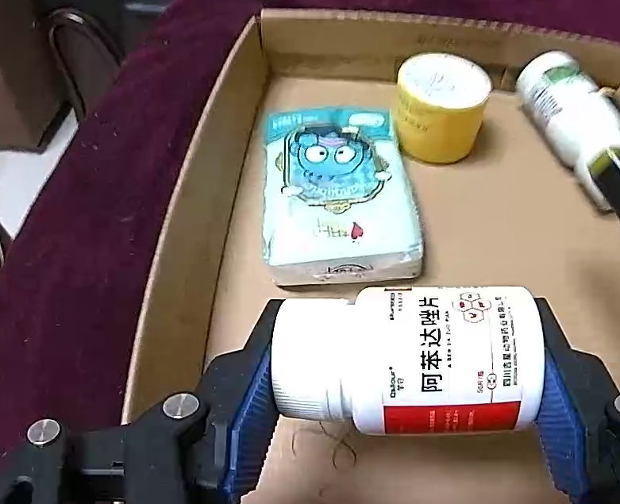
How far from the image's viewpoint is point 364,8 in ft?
0.902

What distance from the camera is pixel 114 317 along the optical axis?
16.7cm

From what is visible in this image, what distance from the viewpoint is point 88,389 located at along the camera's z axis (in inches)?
6.01

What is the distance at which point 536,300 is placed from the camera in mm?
102

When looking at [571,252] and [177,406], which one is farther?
[571,252]

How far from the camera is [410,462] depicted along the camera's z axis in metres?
0.142

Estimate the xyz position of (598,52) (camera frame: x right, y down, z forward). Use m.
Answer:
(0.147, -0.101, 0.204)

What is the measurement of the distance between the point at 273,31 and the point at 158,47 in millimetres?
75

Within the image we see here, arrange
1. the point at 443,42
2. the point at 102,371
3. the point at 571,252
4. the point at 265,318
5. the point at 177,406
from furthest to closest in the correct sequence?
the point at 443,42, the point at 571,252, the point at 102,371, the point at 265,318, the point at 177,406

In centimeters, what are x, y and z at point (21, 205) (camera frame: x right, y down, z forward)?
(-78.8, -9.5, 115.2)

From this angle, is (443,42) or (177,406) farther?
(443,42)

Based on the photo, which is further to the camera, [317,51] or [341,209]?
[317,51]

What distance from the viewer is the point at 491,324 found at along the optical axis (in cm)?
9.4

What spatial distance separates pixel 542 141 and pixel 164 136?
0.179 meters

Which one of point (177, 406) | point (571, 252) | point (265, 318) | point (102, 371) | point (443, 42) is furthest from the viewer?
point (443, 42)

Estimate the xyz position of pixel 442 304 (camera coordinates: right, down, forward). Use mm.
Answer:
(27, 11, 99)

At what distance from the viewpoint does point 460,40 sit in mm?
215

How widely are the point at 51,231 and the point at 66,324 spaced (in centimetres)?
4.5

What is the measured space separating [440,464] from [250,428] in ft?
0.272

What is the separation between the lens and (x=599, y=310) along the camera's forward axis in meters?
0.164

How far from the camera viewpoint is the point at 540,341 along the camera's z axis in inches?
3.55

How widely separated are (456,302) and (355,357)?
24mm

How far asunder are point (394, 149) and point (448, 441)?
111 millimetres
